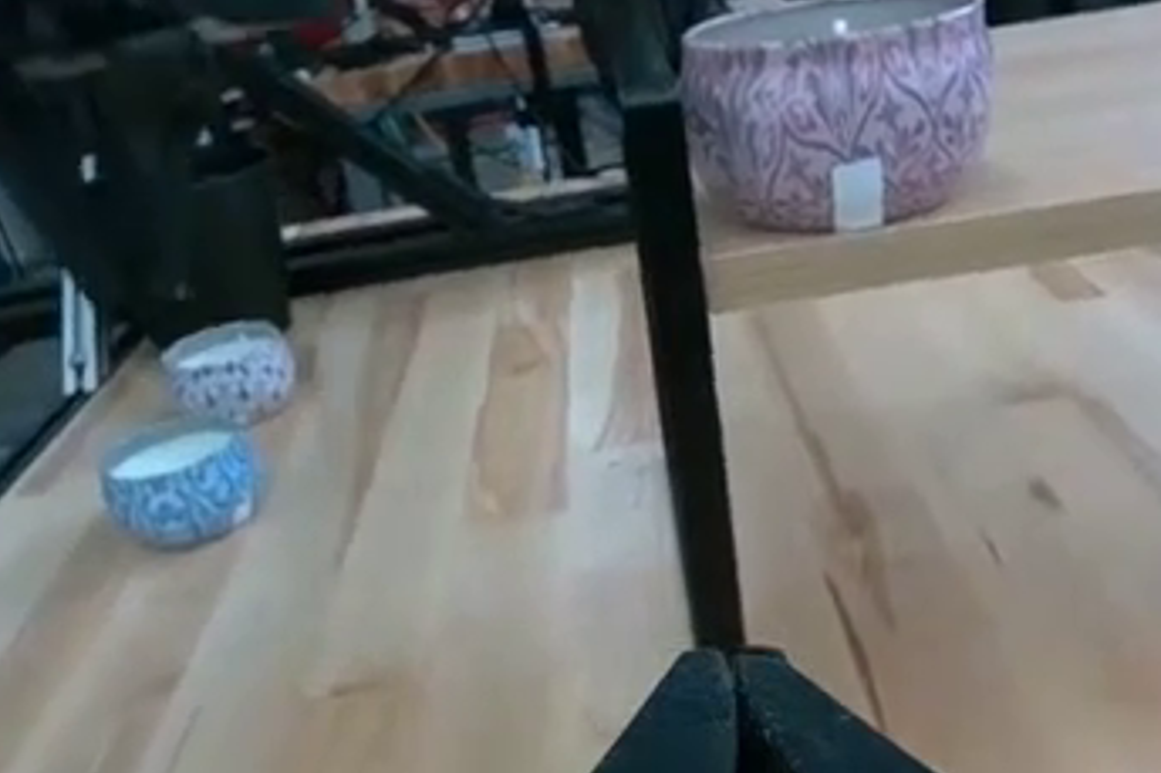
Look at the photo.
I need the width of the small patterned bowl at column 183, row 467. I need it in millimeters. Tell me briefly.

Somewhere near 60mm.

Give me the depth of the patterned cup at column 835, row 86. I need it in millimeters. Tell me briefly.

It's 195mm away.

